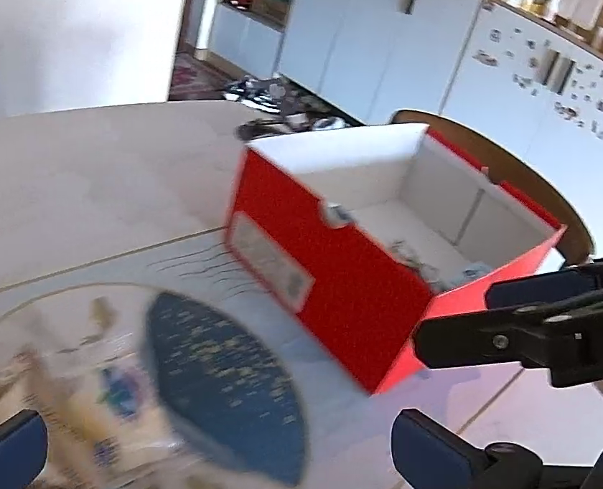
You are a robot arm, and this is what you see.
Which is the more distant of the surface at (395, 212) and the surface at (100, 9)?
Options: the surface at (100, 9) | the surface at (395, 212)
the surface at (100, 9)
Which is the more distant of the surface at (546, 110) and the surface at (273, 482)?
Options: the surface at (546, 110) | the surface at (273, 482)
the surface at (546, 110)
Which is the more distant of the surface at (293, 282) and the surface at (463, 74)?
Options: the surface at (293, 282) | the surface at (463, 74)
the surface at (463, 74)
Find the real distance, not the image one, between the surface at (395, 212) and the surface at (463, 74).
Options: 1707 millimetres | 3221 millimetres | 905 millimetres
1707 millimetres
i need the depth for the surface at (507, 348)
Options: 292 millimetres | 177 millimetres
177 millimetres
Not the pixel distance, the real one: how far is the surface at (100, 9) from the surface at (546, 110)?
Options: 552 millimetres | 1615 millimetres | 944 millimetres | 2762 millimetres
1615 millimetres
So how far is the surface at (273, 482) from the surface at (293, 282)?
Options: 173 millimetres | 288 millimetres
173 millimetres
